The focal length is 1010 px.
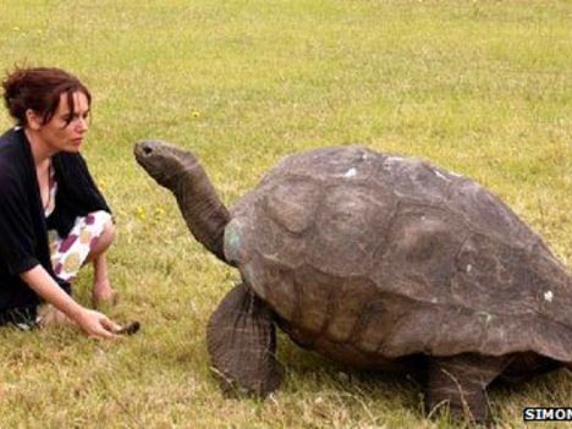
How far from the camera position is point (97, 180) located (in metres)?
7.06

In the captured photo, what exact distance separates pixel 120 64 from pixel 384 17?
5.60 metres

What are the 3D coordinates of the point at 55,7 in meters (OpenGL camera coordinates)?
(-3.75, 3.36, -16.46)

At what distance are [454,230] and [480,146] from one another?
4477 millimetres

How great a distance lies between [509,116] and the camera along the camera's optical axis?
885 centimetres

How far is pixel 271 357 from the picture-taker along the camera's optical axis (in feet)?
12.6

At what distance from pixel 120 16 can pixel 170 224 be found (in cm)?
1034

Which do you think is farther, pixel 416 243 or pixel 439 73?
pixel 439 73

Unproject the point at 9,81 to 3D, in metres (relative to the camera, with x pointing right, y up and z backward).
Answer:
(-1.21, 0.58, -4.40)

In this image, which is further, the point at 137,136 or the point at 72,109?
the point at 137,136

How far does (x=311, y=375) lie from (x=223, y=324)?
421mm

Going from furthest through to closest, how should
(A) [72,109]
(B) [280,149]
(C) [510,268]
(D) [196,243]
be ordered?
1. (B) [280,149]
2. (D) [196,243]
3. (A) [72,109]
4. (C) [510,268]

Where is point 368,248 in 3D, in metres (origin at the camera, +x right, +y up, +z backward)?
(0.29, -0.12, -3.50)

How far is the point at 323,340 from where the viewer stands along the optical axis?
3.67m

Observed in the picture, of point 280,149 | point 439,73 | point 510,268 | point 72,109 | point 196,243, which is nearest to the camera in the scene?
point 510,268

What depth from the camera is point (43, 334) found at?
4415mm

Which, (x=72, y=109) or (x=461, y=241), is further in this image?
(x=72, y=109)

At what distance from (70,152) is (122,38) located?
928 centimetres

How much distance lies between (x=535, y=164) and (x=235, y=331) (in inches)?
160

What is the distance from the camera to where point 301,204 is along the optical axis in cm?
363

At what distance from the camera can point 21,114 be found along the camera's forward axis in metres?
4.37

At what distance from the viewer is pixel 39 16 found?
1541 cm

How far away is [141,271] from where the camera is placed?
534cm
